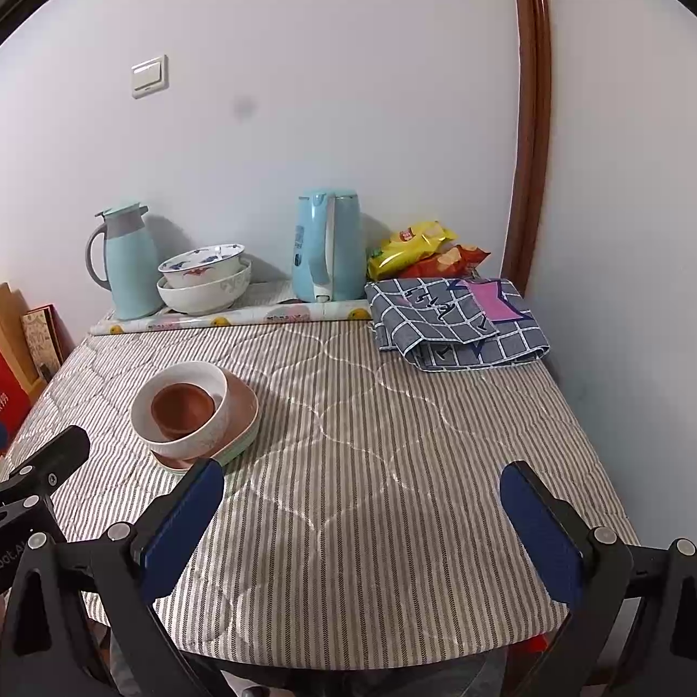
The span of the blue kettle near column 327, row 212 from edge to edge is five inches.
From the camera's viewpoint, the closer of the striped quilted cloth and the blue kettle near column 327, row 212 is the striped quilted cloth.
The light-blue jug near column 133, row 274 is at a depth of twenty-one inches.
